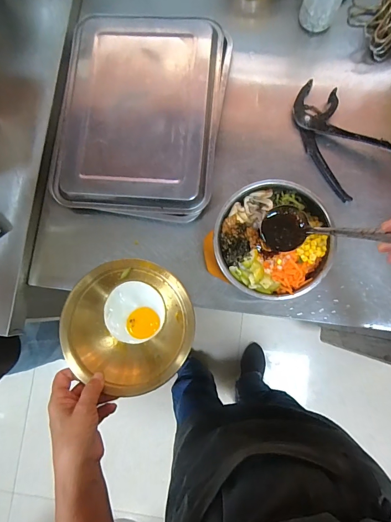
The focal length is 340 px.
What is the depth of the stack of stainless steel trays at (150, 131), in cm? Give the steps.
Endpoints: (158, 17), (128, 216)
True span ~ 37.6 cm
Span in the image = sqrt((158 - 128)**2 + (216 - 17)**2) = 201 px
Depth = focal length * true span / span in the image = 340 * 37.6 / 201 = 63.6 cm
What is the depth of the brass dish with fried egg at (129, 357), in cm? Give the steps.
Endpoints: (127, 259), (127, 397)
True span ~ 18.8 cm
Span in the image = 397 - 259 = 138 px
Depth = focal length * true span / span in the image = 340 * 18.8 / 138 = 46.3 cm
